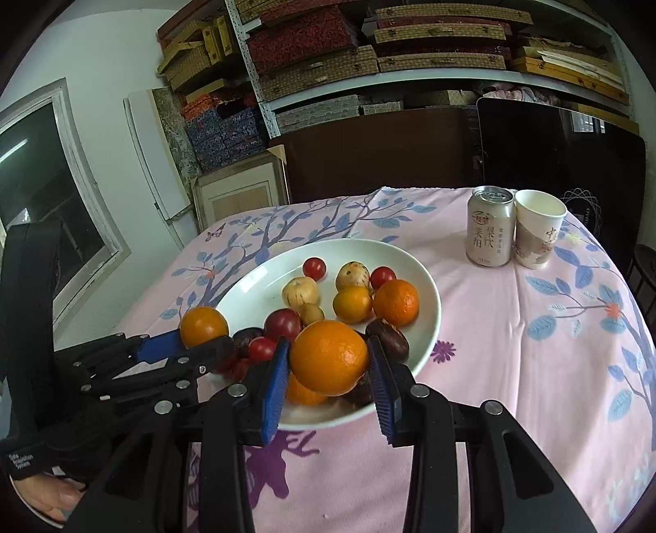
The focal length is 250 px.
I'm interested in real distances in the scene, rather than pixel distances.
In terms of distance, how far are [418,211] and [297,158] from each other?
2.772 ft

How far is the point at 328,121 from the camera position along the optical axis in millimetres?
963

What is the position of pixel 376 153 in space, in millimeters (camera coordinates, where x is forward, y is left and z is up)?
(947, -195, 522)

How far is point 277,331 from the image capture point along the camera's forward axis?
0.761 ft

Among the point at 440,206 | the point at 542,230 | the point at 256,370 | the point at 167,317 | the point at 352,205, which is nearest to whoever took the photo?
the point at 256,370

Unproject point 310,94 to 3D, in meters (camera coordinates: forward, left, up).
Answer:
(0.872, 0.081, 0.798)

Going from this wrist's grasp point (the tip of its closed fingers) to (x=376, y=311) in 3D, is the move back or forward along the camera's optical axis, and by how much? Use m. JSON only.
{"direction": "forward", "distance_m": 0.108}

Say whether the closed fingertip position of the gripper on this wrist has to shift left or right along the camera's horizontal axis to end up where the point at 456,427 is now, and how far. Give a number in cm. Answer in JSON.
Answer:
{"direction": "right", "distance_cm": 4.0}

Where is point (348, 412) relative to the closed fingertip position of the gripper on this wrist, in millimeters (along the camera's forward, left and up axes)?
(35, -12, -59)

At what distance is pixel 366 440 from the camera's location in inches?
6.68

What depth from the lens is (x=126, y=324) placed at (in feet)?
1.240

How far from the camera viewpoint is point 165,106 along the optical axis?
39.36 inches

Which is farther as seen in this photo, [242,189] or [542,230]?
[242,189]

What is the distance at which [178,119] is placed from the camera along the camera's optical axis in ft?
3.635

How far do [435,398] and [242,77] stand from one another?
1811mm

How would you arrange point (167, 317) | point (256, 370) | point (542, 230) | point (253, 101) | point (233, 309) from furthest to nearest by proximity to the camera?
point (253, 101)
point (167, 317)
point (233, 309)
point (542, 230)
point (256, 370)

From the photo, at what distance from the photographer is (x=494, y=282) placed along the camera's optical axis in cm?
25.4

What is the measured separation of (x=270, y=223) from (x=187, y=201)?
3.784 feet

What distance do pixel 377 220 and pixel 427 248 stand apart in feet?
0.390

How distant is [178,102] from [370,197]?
149.1 cm

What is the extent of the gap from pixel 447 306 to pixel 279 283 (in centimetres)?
21.9

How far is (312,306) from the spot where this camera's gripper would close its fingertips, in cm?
13.3

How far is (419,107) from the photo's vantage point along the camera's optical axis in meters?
0.863

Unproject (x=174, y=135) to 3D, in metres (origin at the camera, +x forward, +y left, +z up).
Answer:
(1.123, 0.934, 0.870)

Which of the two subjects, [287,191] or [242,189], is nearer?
[287,191]

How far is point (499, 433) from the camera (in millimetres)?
53

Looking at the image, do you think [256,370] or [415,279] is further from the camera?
[415,279]
